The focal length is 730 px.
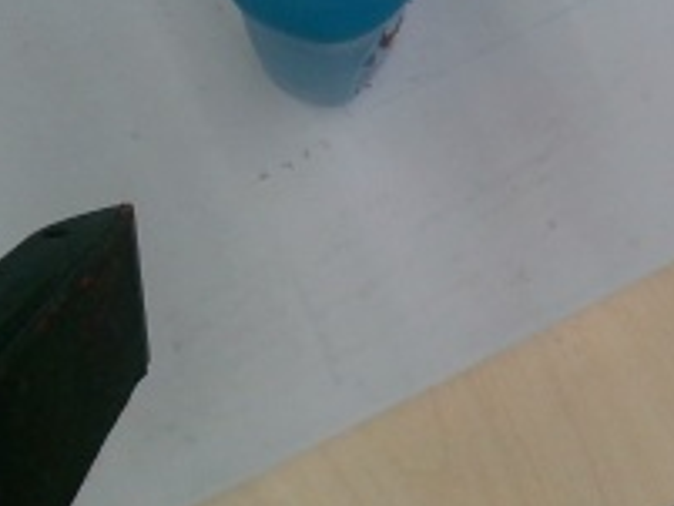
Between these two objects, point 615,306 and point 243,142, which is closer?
point 243,142

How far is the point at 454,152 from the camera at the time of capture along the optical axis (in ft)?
1.04

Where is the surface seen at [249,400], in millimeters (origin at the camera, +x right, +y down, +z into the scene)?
(-38, 64, 329)

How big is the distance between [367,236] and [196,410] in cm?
10.7

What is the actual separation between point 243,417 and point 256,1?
216 mm

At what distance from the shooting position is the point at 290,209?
0.32 metres

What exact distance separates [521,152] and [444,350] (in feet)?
0.31

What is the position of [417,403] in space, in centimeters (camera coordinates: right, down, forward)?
(3.8, 6.9, 34.0)

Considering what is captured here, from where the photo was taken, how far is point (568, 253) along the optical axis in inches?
12.72

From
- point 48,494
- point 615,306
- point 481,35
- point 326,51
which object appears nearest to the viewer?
point 48,494

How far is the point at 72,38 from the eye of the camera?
311 mm

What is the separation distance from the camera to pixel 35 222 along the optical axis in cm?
31.9

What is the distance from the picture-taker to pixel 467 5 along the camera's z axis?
310mm

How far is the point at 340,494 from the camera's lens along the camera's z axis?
1.130ft

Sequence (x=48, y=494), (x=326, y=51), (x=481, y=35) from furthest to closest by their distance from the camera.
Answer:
1. (x=481, y=35)
2. (x=326, y=51)
3. (x=48, y=494)

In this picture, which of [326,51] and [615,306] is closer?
[326,51]

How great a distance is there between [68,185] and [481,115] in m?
0.18

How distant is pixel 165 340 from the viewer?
1.068ft

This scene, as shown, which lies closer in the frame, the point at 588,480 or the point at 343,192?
the point at 343,192

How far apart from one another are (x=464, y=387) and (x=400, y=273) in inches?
2.53

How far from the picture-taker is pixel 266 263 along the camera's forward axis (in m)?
0.32

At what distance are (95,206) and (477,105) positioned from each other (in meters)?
0.17

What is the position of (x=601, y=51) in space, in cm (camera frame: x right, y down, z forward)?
(11.9, -9.0, 31.3)
